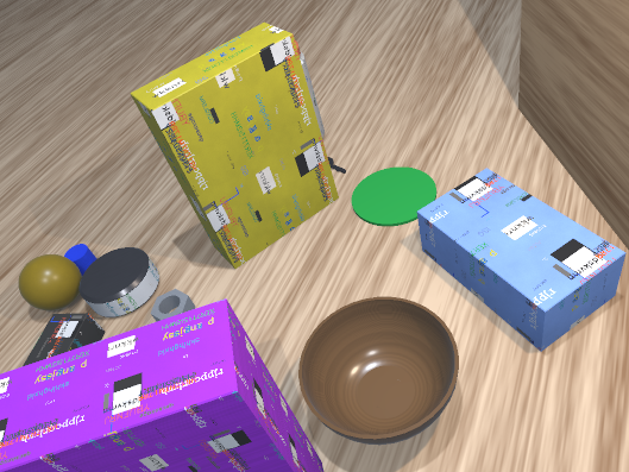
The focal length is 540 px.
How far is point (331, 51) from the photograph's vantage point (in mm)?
969

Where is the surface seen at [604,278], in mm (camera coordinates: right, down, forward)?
(251, 37, 451)

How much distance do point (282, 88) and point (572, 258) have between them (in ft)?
1.061

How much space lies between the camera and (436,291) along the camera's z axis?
540mm

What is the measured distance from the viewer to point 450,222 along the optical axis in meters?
0.519

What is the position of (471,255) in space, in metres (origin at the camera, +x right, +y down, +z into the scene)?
(0.145, 0.017, 0.486)

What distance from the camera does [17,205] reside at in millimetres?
854

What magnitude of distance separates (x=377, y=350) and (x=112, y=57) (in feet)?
3.229

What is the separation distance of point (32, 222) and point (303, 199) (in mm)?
434

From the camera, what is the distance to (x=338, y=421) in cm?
44.6

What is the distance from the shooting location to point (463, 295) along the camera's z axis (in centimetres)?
52.9

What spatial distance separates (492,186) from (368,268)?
157mm

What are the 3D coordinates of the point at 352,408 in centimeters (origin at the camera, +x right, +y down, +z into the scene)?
(3.4, 15.2, 46.8)

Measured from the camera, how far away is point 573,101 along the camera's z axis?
555 mm

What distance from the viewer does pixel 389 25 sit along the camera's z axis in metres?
0.987

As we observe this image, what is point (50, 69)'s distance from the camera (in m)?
1.226
